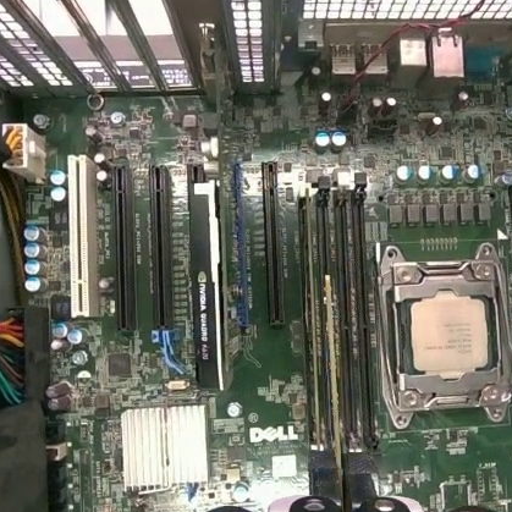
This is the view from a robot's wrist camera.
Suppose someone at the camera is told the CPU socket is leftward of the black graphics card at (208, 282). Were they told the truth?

no

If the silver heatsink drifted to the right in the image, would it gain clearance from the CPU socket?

no

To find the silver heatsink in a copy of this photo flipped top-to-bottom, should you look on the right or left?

left

